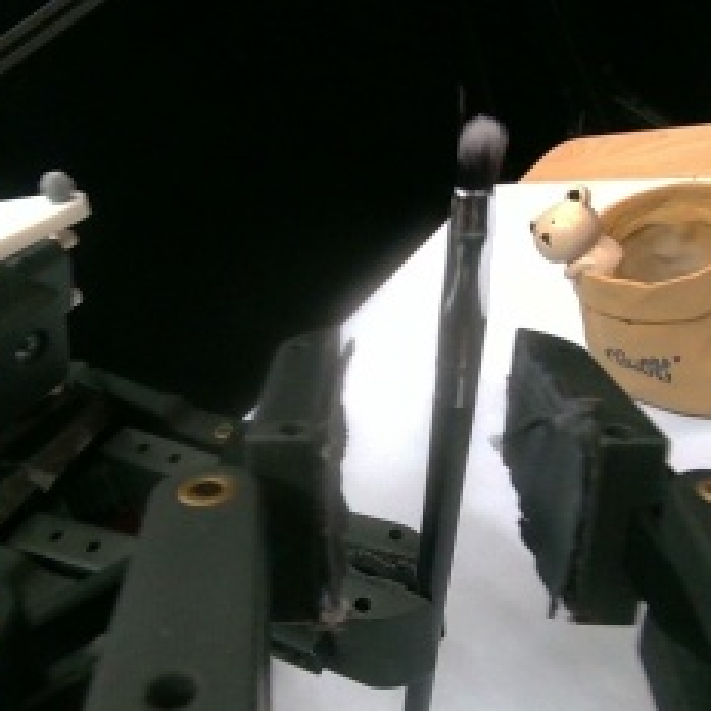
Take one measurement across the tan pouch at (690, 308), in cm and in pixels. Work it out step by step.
Physical size ~ 9.9 cm
Endpoints: (673, 184), (706, 415)
Size in the image = sqrt((706 - 673)**2 + (415 - 184)**2) = 233 px
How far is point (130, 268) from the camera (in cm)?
93.8
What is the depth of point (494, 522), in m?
0.303
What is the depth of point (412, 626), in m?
0.118
